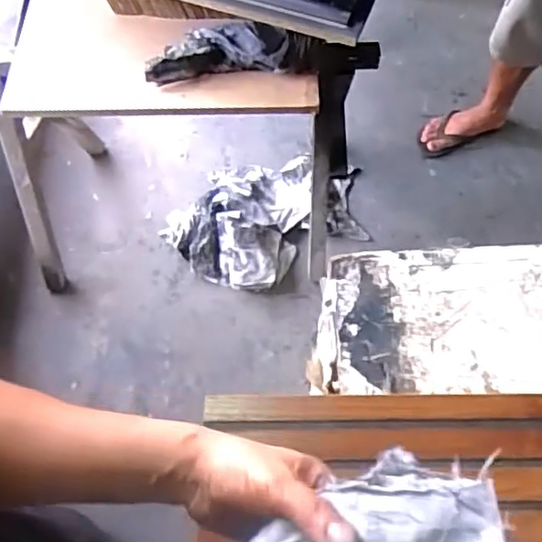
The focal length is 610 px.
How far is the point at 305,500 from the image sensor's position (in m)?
0.358

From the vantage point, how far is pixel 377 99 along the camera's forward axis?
5.759 ft

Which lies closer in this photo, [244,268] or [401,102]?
[244,268]

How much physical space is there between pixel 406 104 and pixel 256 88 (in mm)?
866

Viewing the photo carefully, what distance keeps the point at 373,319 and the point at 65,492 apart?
315 mm

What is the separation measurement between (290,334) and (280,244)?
0.746 ft

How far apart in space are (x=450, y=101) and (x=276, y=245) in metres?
0.733

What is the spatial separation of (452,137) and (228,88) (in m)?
0.888

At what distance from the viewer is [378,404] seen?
549 mm

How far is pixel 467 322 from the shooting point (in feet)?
1.958

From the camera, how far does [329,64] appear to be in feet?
3.691

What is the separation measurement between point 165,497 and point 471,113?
1.558 meters

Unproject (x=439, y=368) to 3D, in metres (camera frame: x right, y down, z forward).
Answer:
(0.158, 0.090, 0.577)

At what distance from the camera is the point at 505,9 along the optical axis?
1.240 m

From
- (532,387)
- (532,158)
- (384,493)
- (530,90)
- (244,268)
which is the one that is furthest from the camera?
(530,90)

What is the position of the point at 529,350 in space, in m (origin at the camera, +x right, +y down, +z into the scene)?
(0.246, 0.074, 0.584)

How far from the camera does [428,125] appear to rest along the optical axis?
1.719 metres

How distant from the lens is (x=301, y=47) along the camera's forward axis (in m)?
1.001

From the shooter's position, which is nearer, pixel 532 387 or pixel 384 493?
pixel 384 493

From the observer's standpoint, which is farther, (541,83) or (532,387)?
(541,83)

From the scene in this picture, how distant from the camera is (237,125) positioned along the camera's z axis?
1.667 metres

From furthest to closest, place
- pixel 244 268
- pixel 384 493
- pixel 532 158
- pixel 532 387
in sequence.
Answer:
pixel 532 158 → pixel 244 268 → pixel 532 387 → pixel 384 493

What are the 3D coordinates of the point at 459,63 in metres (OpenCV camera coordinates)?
(0.588, -0.647, 1.826)
